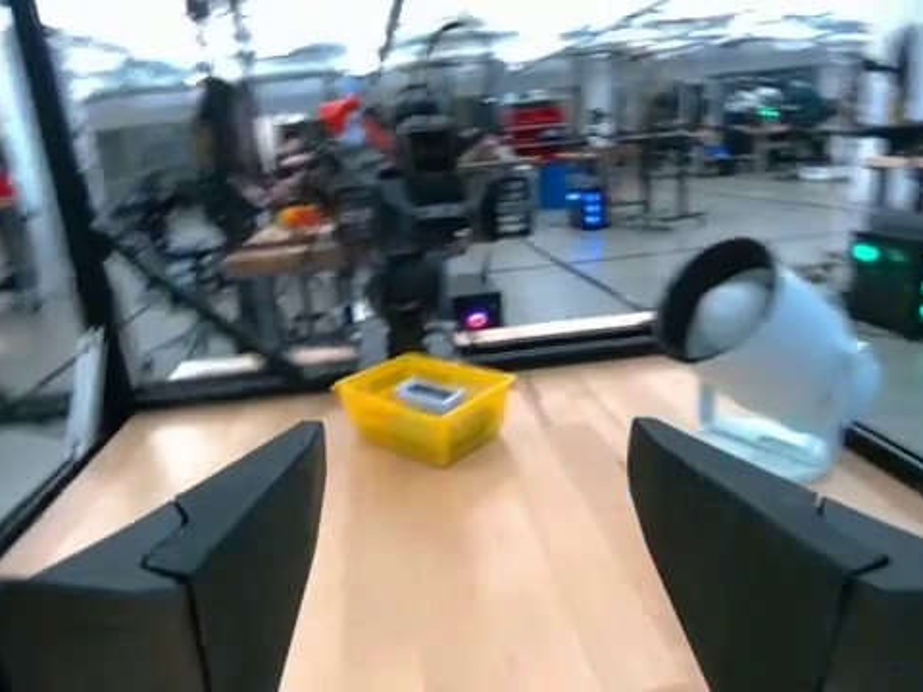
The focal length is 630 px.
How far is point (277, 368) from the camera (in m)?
0.782
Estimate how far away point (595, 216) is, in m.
5.292
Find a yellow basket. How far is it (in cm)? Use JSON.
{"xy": [425, 427], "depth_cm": 56.7}
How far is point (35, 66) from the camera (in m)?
0.661
